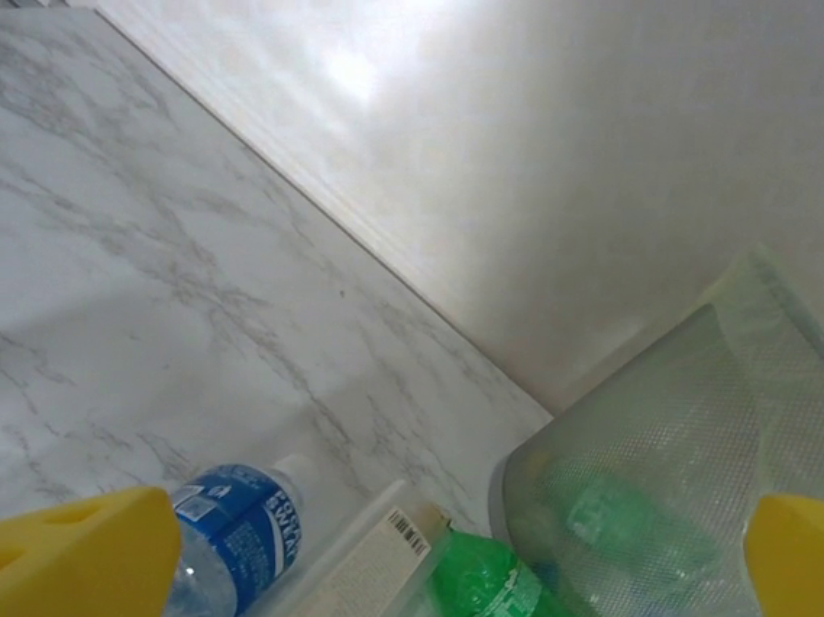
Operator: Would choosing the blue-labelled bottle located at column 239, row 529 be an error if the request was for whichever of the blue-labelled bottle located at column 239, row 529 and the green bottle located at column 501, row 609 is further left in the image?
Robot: no
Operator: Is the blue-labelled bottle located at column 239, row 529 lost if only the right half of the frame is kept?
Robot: yes
